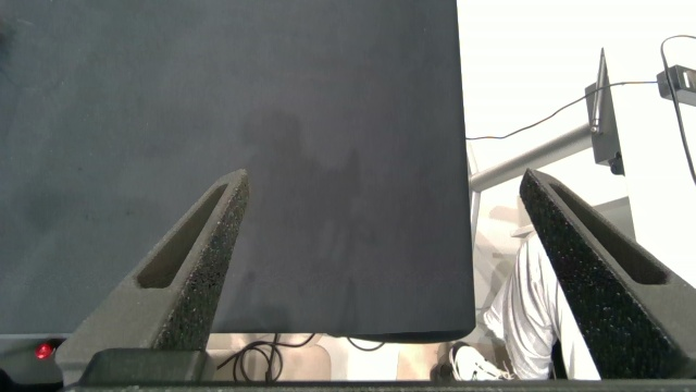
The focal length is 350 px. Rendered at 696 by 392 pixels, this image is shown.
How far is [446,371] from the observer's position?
112.3 cm

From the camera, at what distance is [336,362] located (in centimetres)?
108.6

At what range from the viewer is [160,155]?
0.347 metres

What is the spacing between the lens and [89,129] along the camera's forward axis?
33.4 centimetres

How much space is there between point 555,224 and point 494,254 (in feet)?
4.237

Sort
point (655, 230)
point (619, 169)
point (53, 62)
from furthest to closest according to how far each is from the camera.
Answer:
point (619, 169) > point (655, 230) > point (53, 62)

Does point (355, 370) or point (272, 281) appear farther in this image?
point (355, 370)

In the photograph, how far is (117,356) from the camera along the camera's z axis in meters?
0.060

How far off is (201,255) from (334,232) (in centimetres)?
29.3

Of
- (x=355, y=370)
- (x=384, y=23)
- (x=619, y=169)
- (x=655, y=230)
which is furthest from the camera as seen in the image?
(x=355, y=370)

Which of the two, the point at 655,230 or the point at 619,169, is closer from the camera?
the point at 655,230

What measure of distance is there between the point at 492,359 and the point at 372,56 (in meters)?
1.077

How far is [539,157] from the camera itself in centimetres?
89.5

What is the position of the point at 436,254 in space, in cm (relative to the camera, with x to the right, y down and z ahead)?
(9.6, 6.6, 40.3)

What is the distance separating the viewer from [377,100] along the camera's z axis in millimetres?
430

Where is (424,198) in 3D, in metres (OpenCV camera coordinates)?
(0.084, 0.003, 0.416)

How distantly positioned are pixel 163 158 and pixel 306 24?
0.229 metres

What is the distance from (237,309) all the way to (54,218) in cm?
17.9

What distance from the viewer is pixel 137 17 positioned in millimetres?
372

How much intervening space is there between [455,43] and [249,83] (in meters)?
0.285

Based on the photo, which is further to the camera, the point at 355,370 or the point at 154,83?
the point at 355,370

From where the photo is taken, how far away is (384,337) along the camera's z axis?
384mm

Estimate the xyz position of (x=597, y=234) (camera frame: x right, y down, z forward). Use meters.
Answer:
(0.066, 0.010, 0.095)
